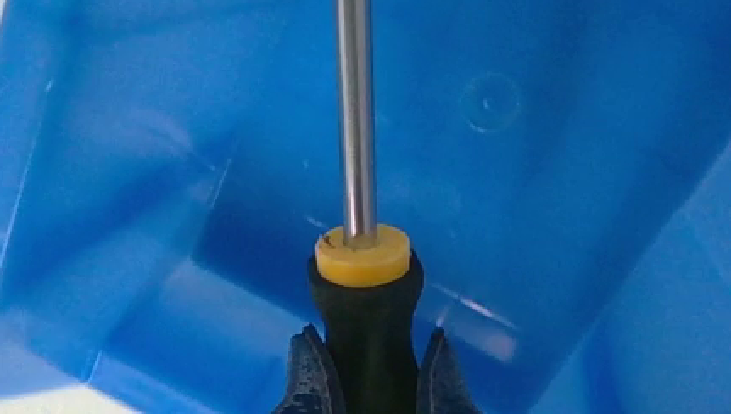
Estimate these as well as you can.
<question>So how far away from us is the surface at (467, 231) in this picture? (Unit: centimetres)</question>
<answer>22.6 cm</answer>
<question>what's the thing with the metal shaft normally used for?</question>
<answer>turning screws</answer>
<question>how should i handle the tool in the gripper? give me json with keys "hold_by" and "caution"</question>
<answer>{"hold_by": "the black handle", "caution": "keep the tip pointed away from people"}</answer>
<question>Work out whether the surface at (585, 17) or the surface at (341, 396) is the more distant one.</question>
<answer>The surface at (585, 17)</answer>
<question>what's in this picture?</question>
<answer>a gripper is holding a screwdriver with a black and yellow handle over a blue plastic bin.</answer>
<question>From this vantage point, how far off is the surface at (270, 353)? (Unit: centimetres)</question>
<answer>23.0 cm</answer>
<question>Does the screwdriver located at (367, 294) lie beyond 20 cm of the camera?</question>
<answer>No</answer>
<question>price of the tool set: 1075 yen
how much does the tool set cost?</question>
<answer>1075 yen</answer>
